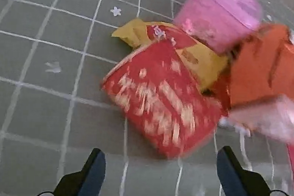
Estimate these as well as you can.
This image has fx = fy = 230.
### Is the breadth of the red paper cup seen at column 164, row 103 smaller than 5.2 inches? (yes/no)
Yes.

### Report the depth value at the crinkly orange wrapper seen at column 272, row 67. (Unit: inches) Digits only.
9.9

### Depth comparison between the round pink cup seen at column 219, row 10 and the red paper cup seen at column 164, row 103: which is farther?
round pink cup

